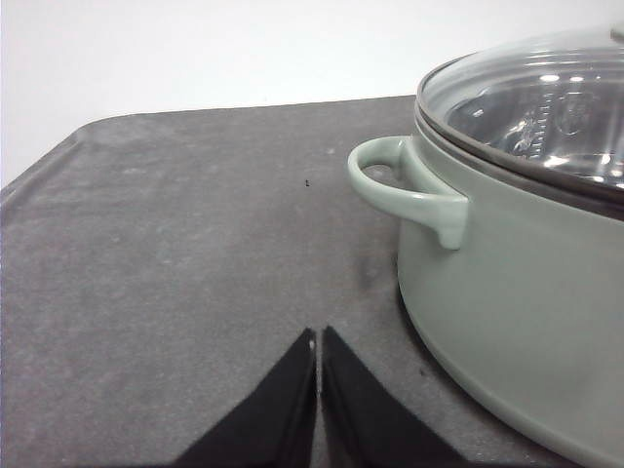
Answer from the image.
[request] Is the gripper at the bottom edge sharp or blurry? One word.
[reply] Blurry
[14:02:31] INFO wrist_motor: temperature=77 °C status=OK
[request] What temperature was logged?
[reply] 77 °C
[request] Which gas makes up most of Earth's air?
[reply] Nitrogen
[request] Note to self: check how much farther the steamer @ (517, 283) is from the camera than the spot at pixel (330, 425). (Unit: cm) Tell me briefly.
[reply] by 7.2cm
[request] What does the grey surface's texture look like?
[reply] It has a fine, mottled texture with a few small specks.
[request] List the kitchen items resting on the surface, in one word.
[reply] Pot
